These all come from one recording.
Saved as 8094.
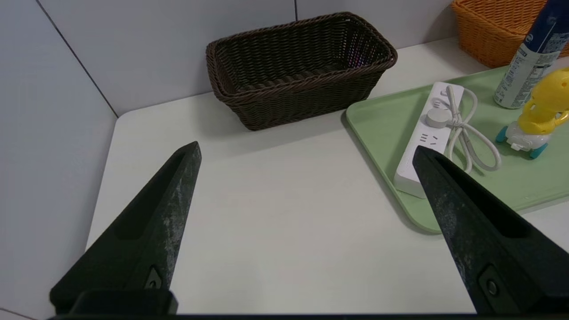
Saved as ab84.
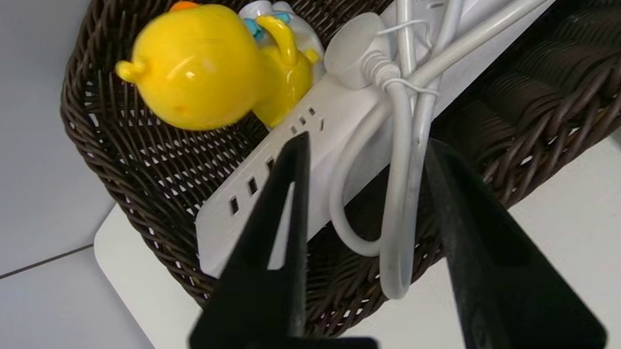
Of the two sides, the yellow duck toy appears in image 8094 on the right.
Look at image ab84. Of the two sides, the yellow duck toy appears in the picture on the left.
